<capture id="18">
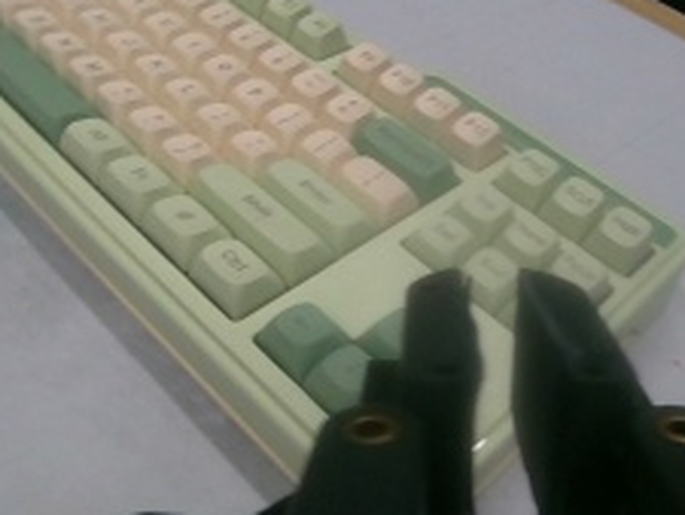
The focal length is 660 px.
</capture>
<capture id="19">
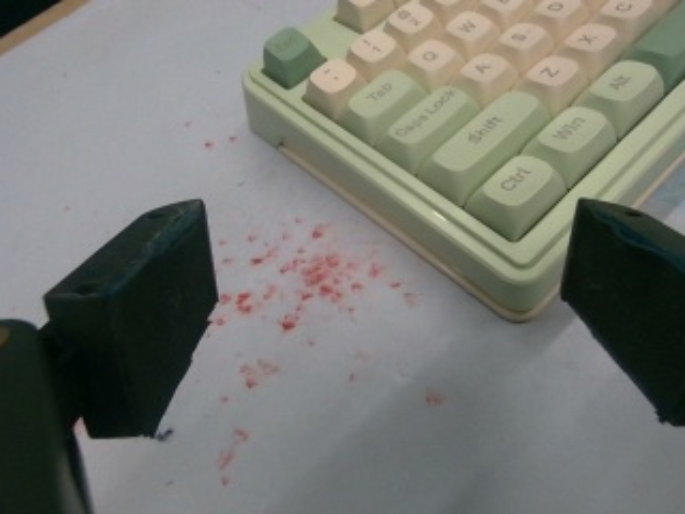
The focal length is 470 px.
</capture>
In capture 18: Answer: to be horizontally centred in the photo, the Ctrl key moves right.
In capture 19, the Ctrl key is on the right.
